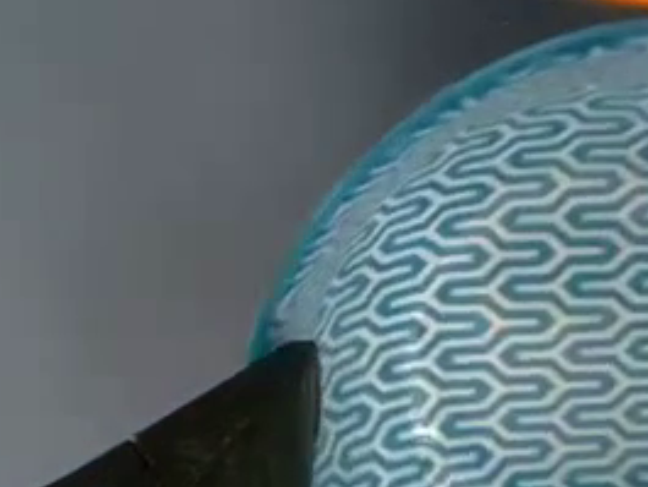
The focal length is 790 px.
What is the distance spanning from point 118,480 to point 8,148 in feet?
0.36

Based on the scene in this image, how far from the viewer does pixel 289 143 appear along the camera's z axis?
15.6 cm

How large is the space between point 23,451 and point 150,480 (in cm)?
11.7

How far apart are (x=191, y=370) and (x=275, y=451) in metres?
0.08

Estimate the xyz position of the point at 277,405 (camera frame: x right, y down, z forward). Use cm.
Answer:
(-0.5, 1.7, 8.7)

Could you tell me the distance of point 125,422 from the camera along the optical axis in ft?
0.56

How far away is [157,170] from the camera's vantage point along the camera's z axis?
160mm

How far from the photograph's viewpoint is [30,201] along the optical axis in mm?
164

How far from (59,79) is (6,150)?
0.02 meters

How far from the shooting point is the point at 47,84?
16.0 centimetres

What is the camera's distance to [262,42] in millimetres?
153

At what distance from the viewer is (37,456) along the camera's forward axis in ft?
0.57

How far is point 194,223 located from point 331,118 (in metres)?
0.03

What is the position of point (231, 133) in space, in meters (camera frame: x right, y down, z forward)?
(-0.017, -0.021, 0.157)

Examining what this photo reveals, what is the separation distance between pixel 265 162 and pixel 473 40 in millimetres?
47

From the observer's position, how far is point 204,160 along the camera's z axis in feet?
0.52

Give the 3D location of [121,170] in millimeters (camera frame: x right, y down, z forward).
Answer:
(-39, -14, 161)

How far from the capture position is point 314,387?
0.10 meters
